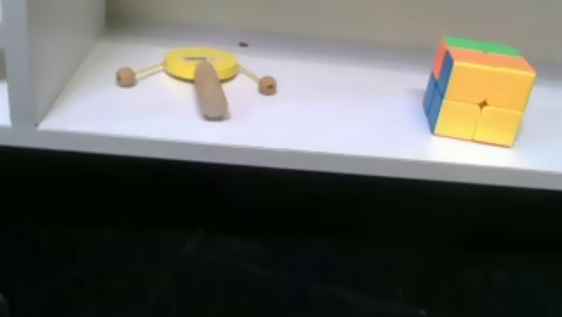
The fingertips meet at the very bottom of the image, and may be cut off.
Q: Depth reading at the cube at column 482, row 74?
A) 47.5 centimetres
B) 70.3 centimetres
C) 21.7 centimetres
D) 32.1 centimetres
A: D
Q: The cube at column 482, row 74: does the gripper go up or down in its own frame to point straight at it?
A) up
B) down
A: B
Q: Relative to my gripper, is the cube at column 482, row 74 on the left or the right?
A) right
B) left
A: A
